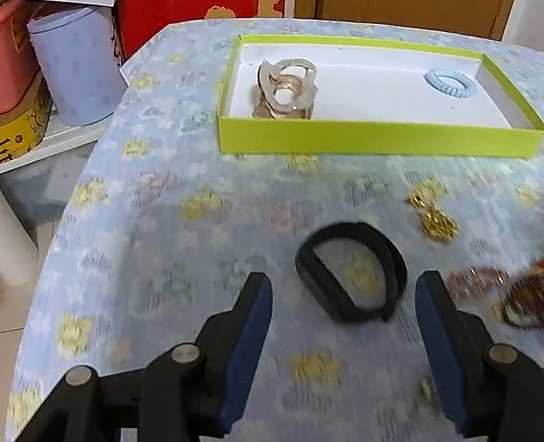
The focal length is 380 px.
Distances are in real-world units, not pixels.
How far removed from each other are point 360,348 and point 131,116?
0.268 metres

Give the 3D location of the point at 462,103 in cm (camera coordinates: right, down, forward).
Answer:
(18.8, -11.6, 32.7)

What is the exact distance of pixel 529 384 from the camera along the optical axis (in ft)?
0.188

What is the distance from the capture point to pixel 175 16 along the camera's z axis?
0.731 m

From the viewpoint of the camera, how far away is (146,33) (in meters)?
0.735

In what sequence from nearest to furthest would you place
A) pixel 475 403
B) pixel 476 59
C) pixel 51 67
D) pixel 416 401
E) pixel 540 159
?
pixel 475 403, pixel 416 401, pixel 540 159, pixel 476 59, pixel 51 67

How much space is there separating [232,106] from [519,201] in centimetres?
25.4

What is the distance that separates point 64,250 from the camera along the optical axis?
0.224 m

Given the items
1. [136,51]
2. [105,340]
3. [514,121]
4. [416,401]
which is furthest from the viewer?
[136,51]

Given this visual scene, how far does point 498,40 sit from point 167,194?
1566 mm

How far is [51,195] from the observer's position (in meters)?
0.808

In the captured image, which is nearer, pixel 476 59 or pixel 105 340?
pixel 105 340

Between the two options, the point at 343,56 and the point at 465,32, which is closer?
the point at 343,56

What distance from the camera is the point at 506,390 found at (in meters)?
0.058

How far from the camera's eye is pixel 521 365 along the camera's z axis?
0.063 meters

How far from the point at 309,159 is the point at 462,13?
1248 mm

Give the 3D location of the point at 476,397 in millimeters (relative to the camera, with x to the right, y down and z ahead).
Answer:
(38, 36, 61)

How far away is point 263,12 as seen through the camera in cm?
79.9

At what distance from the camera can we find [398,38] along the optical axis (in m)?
0.432

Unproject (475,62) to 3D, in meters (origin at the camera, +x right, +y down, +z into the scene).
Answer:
(0.227, -0.179, 0.355)

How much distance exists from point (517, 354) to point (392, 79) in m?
0.347

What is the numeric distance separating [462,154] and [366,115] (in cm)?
9.0

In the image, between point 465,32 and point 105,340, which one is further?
point 465,32
